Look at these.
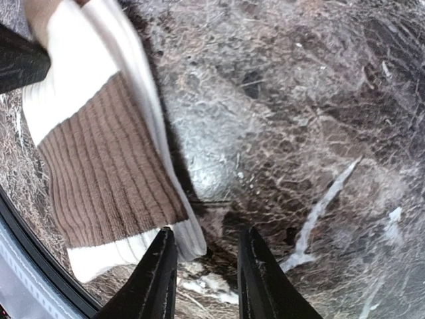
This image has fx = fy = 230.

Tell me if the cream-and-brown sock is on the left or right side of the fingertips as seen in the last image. left
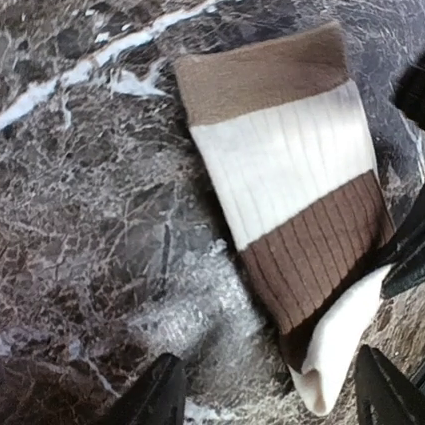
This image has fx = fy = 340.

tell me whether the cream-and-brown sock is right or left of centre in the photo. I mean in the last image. right
